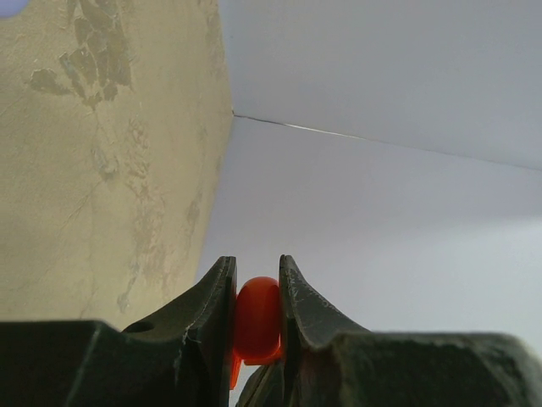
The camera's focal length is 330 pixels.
**Taking depth into account, what's the distance between the case at column 256, row 319 and the spot at pixel column 32, row 114?**
Estimated: 17.4 centimetres.

**How much farther into the scene does the spot at pixel column 455, row 270 lie than the spot at pixel column 143, row 256?**
Close to 39.3 centimetres.

**Which one is farther, camera-wise: the spot at pixel column 149, row 225 or the case at column 256, row 319?**
The farther one is the spot at pixel column 149, row 225.

**What distance is there between the spot at pixel column 46, row 309 and the spot at pixel column 149, row 225?**
That's roughly 17.7 centimetres.

**If you measured straight from the spot at pixel column 318, row 59 to the spot at pixel column 455, row 270 with a ruler, what would you get?**
58.3 centimetres

**how far the spot at pixel column 261, row 235 from the spot at pixel column 143, row 256**
Straight line: 40.5 centimetres.

**In terms of depth, which comes first from the camera: the spot at pixel column 32, row 114 or the spot at pixel column 261, row 235?**
The spot at pixel column 32, row 114, I think.

